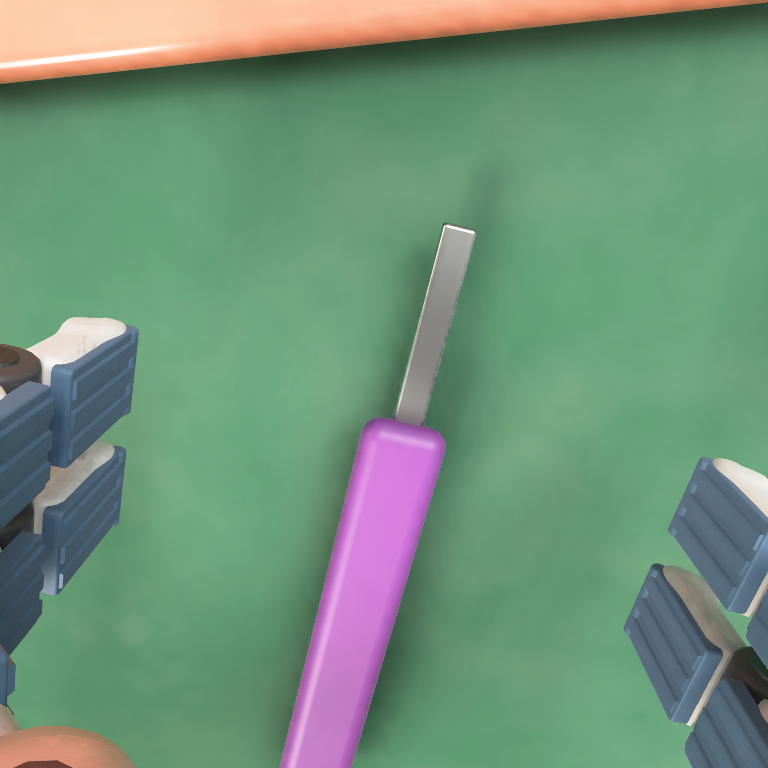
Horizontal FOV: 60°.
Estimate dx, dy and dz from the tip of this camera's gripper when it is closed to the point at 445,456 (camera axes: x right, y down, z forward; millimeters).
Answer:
(14, -2, 42)

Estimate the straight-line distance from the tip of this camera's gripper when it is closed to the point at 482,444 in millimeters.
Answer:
47

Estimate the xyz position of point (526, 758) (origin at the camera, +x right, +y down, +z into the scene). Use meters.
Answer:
(0.049, 0.129, 0.228)

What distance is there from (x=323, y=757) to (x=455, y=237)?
0.158 meters

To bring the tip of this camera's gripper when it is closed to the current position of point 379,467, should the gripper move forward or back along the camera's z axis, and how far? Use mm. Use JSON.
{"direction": "forward", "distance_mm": 19}

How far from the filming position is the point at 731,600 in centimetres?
12.2

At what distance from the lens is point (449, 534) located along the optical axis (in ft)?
0.648

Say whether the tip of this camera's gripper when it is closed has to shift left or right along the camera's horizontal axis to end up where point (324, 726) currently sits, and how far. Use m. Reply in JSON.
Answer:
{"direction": "left", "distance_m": 0.021}

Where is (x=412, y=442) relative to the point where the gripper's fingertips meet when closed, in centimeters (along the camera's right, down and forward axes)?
(0.3, -0.9, 1.7)

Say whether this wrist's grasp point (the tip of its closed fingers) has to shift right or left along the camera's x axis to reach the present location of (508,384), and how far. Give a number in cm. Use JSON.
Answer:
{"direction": "right", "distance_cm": 3.0}

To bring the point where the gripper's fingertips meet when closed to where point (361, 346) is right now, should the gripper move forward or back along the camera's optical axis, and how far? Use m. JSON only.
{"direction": "forward", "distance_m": 0.031}

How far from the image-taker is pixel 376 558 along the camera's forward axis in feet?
0.574

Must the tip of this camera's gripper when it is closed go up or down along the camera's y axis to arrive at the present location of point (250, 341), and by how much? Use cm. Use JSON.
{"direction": "up", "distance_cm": 3.5}

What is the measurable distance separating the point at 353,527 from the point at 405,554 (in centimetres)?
1.6

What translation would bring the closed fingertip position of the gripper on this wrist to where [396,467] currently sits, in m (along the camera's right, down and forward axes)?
(0.000, -0.002, 0.019)

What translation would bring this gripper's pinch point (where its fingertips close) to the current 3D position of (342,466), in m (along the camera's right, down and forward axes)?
(-0.016, 0.001, 0.044)

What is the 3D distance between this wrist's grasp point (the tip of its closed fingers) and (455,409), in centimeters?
4.3

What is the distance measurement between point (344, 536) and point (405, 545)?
0.016 meters

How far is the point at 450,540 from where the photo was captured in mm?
198

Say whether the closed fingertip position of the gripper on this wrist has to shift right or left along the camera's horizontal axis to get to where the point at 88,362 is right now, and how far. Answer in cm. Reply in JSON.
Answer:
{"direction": "left", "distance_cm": 5.5}
